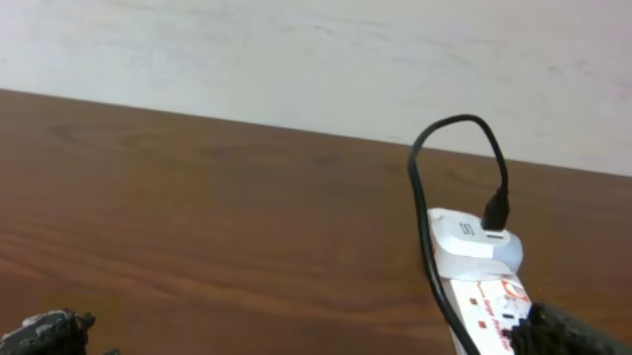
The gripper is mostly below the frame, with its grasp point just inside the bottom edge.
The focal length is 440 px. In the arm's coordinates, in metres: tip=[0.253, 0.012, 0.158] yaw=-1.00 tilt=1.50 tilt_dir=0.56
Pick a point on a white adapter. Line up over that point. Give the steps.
White adapter: pixel (477, 253)
Going straight down, the gripper lands: below the picture
Error right in the picture ~ 0.150 m
Error up in the picture ~ 0.202 m
Picture right, in the arm's axes = (cos(yaw), sin(yaw)) = (cos(-1.00), sin(-1.00)) = (0.540, -0.841)
Picture up, in the arm's axes = (-sin(yaw), cos(yaw)) = (0.841, 0.540)
Move = error right * picture right + error up * picture up = 0.150 * (0.540, -0.841) + 0.202 * (0.841, 0.540) = (0.251, -0.017) m
New position = tip + move = (0.253, 0.012) + (0.251, -0.017) = (0.504, -0.005) m
Length of the move = sqrt(0.251**2 + (-0.017)**2) = 0.252 m
Lined up already (within 0.02 m)? 0.252 >= 0.02, so no
